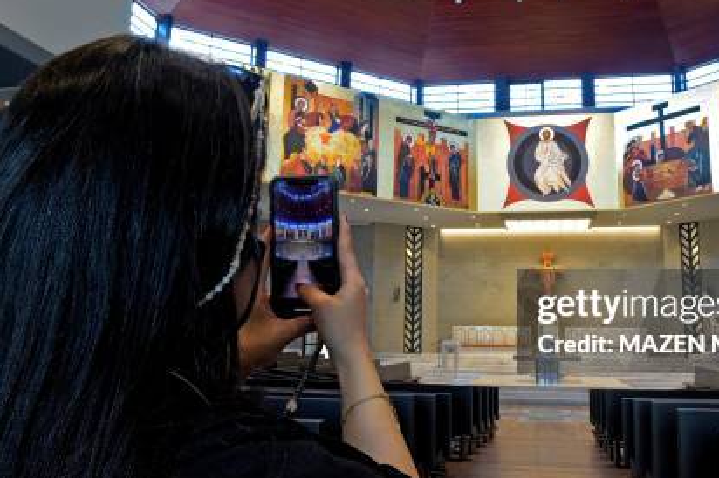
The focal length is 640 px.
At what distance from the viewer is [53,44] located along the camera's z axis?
3.21 meters

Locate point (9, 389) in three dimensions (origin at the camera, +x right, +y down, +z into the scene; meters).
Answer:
(-0.30, 0.13, 0.60)

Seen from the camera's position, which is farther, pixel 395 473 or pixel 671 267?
pixel 671 267

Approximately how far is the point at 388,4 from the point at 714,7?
805 centimetres

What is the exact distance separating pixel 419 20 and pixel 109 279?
56.1ft

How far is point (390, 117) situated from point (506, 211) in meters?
4.22

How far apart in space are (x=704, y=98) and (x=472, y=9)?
6319mm

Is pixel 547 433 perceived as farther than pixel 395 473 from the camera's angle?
Yes

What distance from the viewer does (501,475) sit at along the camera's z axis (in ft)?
13.4

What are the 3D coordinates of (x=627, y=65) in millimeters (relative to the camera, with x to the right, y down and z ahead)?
(7715, -4999, 17602)

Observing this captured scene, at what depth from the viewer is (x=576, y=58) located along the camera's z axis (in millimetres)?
17597

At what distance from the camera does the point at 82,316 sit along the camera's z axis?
0.62 meters

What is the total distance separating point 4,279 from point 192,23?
56.1 feet

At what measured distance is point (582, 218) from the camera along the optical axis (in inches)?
717

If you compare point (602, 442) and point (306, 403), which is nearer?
point (306, 403)

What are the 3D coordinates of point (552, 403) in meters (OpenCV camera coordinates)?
(3.28, 2.79, 10.78)

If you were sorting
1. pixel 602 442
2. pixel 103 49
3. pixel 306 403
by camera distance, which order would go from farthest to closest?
pixel 602 442 → pixel 306 403 → pixel 103 49

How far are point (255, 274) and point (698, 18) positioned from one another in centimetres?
1757

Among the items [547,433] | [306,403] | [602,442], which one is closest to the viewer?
[306,403]

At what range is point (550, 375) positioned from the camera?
11625 millimetres

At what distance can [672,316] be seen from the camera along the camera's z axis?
423 inches

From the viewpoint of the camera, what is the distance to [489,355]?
62.3ft

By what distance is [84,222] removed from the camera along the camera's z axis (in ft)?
2.07
